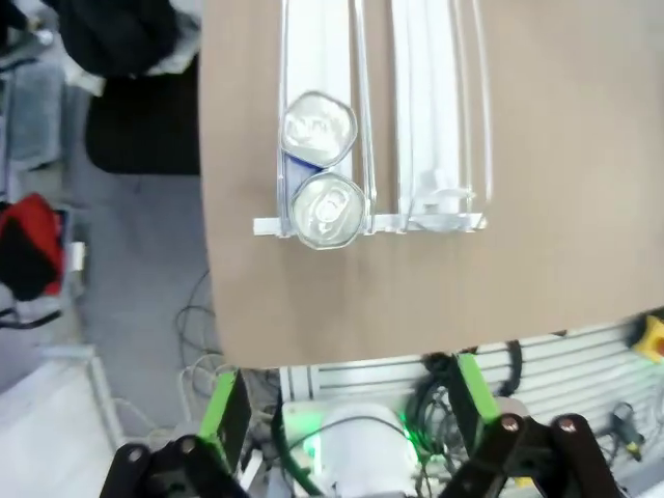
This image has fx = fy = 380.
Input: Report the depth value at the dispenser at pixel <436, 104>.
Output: Approx. 37.3 centimeters
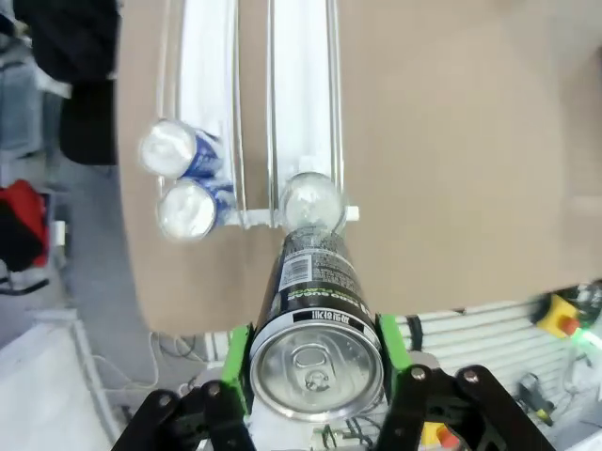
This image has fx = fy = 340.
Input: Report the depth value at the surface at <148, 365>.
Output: Approx. 140.8 centimeters
